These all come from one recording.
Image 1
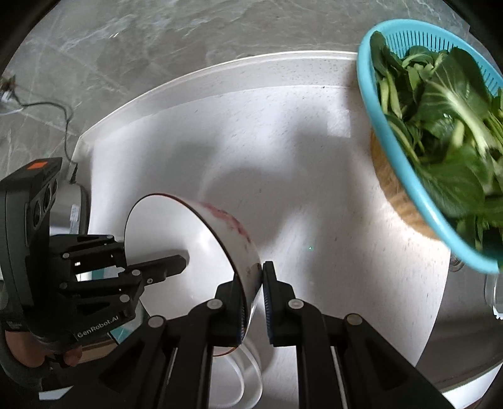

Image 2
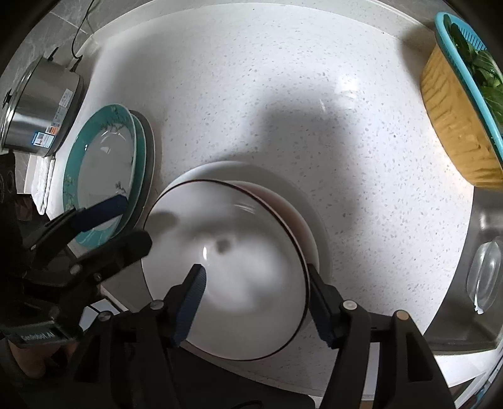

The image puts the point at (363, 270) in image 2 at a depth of 180 millimetres.
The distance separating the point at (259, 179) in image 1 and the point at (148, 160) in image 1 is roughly 226 millimetres.
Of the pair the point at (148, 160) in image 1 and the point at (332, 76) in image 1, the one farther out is the point at (148, 160) in image 1.
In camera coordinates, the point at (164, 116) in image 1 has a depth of 317 millimetres.
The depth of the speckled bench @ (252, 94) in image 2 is 197 millimetres.
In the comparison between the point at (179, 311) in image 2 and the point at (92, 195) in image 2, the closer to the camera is the point at (179, 311) in image 2.
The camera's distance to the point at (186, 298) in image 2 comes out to 84 millimetres.
